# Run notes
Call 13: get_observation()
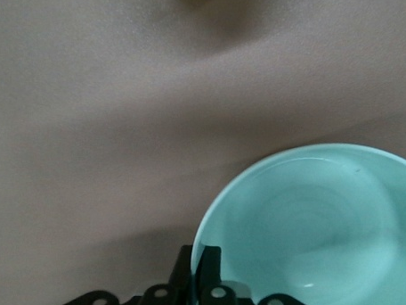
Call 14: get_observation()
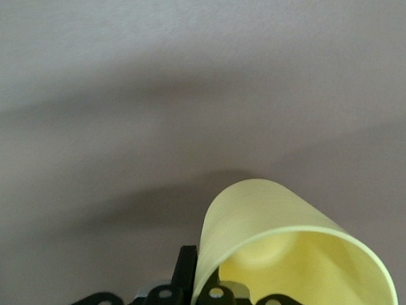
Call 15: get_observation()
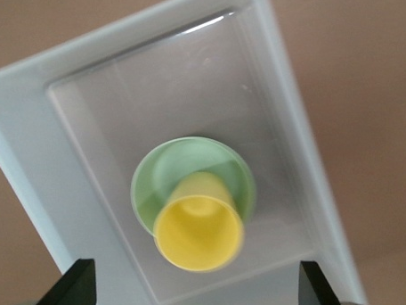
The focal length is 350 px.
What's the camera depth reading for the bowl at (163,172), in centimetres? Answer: 38.7
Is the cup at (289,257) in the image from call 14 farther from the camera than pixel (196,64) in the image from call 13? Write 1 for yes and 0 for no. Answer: 1
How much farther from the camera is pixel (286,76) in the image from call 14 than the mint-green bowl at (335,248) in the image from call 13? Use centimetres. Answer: 3.1
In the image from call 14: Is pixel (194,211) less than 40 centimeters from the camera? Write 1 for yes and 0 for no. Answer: 1
